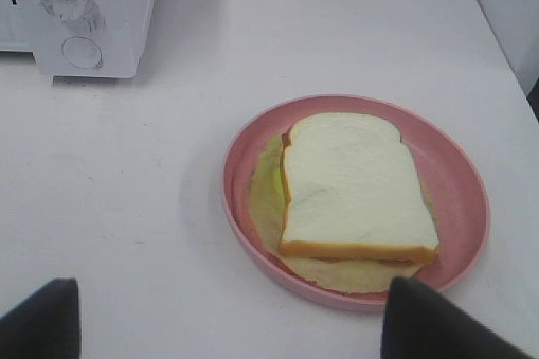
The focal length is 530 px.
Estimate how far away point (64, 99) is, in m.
0.52
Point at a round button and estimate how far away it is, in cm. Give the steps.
Position in the image: (82, 53)
Edges: (63, 52), (101, 52)
Apparent span = 101 - 63 = 38 px
Physical span ≈ 3.5 cm
Depth = focal length × physical span / apparent span = 530 × 3.5 / 38 = 48.8 cm
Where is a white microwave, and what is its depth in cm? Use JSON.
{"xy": [72, 5], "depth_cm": 43.8}
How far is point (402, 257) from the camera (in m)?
0.37
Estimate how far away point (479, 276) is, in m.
0.41
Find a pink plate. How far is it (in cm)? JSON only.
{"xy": [451, 180], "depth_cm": 45.2}
